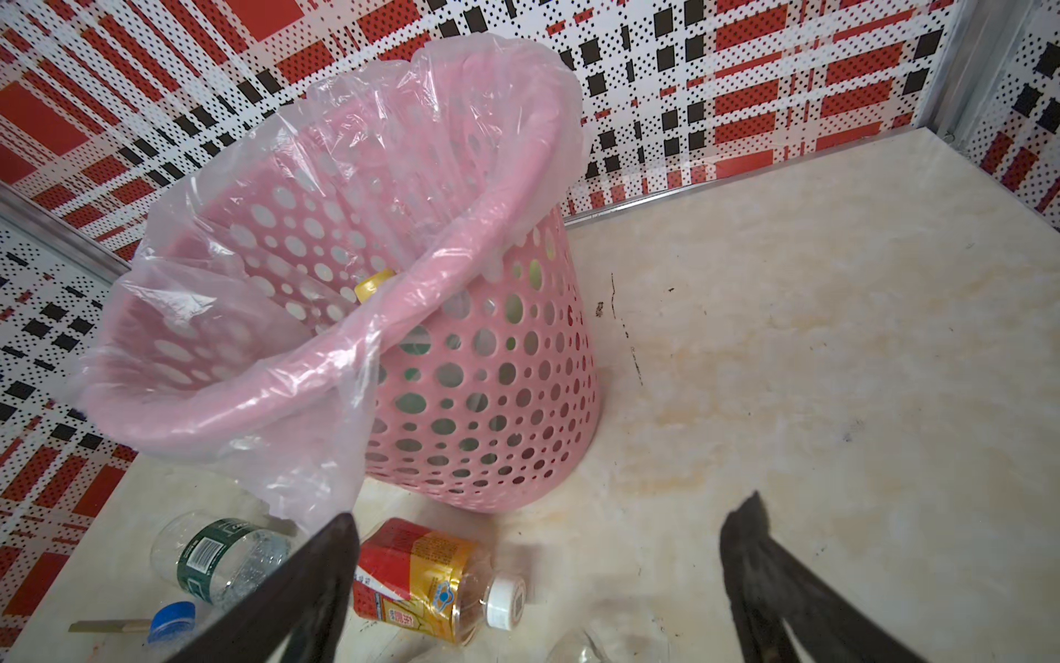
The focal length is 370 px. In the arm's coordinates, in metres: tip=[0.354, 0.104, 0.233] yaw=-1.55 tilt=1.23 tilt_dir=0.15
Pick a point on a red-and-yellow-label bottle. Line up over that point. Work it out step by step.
Red-and-yellow-label bottle: at (424, 579)
Spot straight below the gripper: (645, 635)
Error right in the picture: about -0.144 m
Error up in the picture: about 0.028 m
Picture right, in the arm's axes = (cos(yaw), sin(yaw)) = (cos(-1.55), sin(-1.55)) = (0.021, -1.000)
Picture up, in the arm's axes = (-sin(yaw), cos(yaw)) = (1.000, 0.021)
Move = error right * picture right + error up * picture up = -0.144 * (0.021, -1.000) + 0.028 * (1.000, 0.021) = (0.025, 0.145) m
Goal = tip + move = (0.354, 0.104) + (0.025, 0.145) = (0.379, 0.249) m
Distance to move = sqrt(0.025^2 + 0.145^2) = 0.147 m
Lined up before the move (within 0.02 m)? 0.147 >= 0.02, so no
